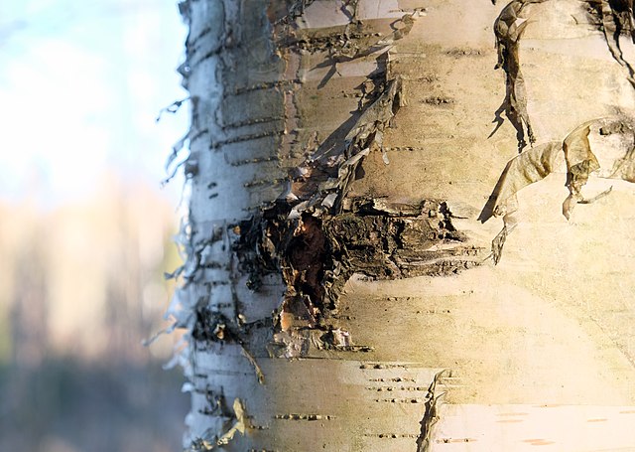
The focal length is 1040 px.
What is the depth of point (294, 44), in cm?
51.6
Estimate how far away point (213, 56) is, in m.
0.563
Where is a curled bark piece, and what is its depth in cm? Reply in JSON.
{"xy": [516, 182], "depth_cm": 47.8}
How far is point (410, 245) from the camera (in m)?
0.483
